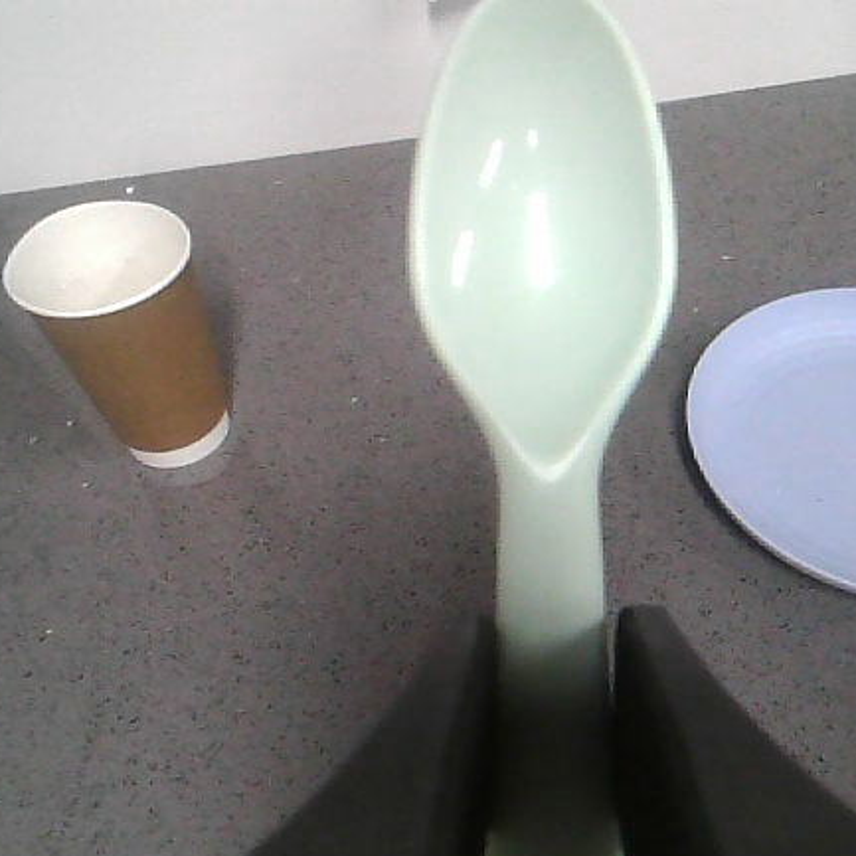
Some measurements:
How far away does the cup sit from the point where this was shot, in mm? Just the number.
519
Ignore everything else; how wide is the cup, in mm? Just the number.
78
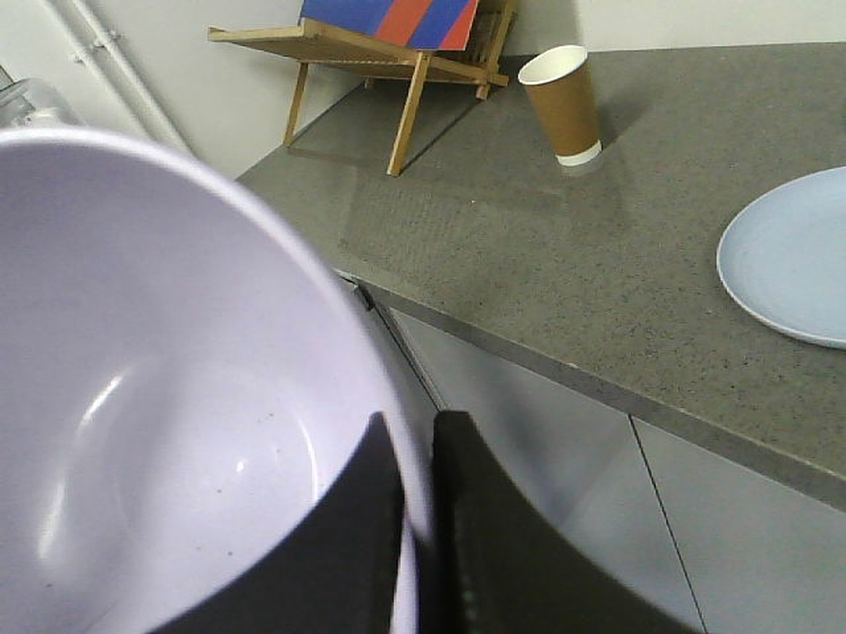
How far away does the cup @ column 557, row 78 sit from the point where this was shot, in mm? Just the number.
781
